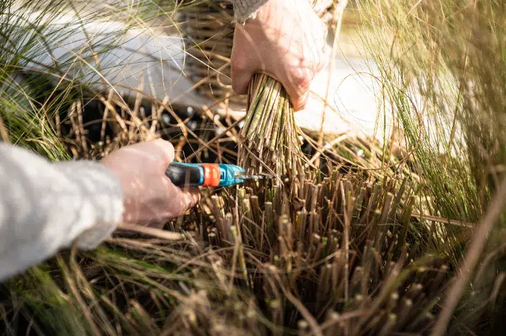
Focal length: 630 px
the metal blade at (254,177) z distance from camera: 910 millimetres
distance camera to pixel (256,140): 928 millimetres
closer to camera (the cutting tool at (208,174) vs pixel (107,210)): Pixel (107,210)
